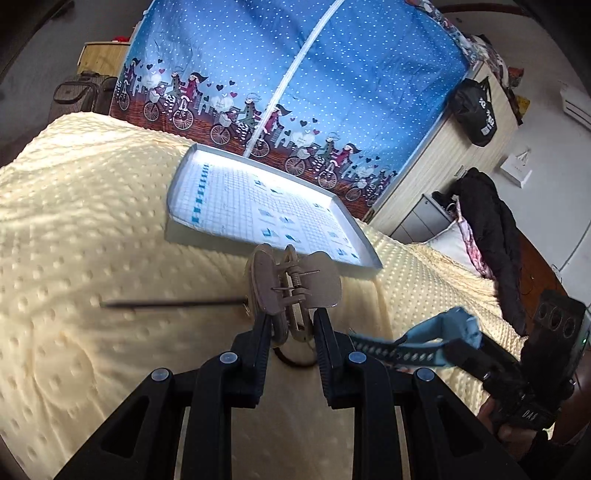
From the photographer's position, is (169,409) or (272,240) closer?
(169,409)

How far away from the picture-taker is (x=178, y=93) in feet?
2.217

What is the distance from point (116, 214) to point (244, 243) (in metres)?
0.150

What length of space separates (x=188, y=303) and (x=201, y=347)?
0.140 feet

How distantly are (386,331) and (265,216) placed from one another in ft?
0.877

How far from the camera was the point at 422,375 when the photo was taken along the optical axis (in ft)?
0.206

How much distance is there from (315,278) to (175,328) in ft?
0.391

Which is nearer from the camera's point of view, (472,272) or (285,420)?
(285,420)

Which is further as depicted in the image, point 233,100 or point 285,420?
point 233,100

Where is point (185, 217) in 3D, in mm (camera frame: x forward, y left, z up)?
(268, 137, 52)

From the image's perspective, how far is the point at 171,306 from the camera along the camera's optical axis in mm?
169

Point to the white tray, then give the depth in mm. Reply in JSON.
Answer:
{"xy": [259, 207], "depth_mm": 370}

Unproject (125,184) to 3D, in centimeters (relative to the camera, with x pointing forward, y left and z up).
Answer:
(21.3, 20.4, 9.0)

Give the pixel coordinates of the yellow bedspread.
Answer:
[92, 229]

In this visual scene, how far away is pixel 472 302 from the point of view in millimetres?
634

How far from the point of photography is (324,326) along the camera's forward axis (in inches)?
3.87

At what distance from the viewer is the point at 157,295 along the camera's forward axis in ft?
0.544

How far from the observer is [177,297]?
0.180 m

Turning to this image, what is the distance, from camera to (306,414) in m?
0.165
